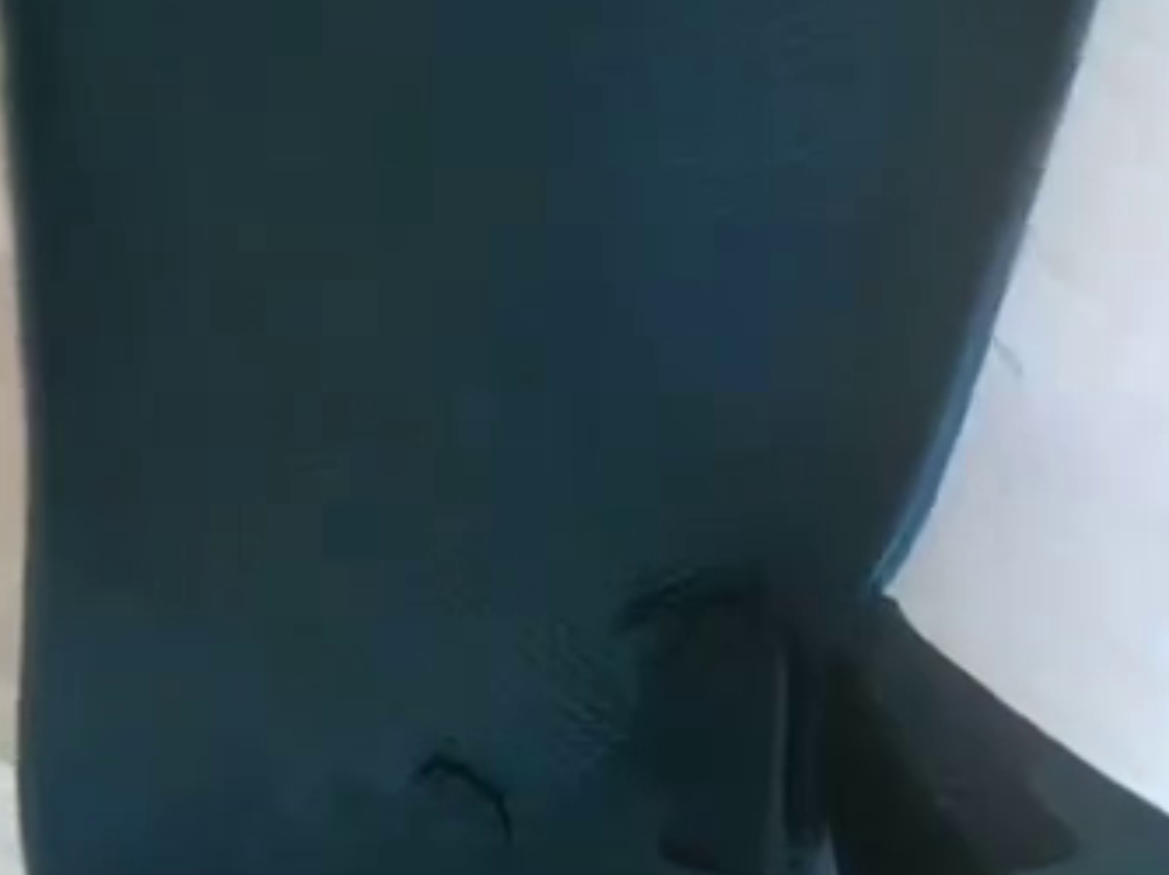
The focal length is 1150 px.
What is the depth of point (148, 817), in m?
0.127
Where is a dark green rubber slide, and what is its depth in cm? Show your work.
Location: (530, 124)
Opposite edges: (33, 395), (964, 395)
Span in the image = 964 - 33 = 931 px
True span: about 9.7 cm
Depth = focal length * true span / span in the image = 1150 * 9.7 / 931 = 12.0 cm
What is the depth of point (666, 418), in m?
0.119
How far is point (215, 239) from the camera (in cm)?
11.6
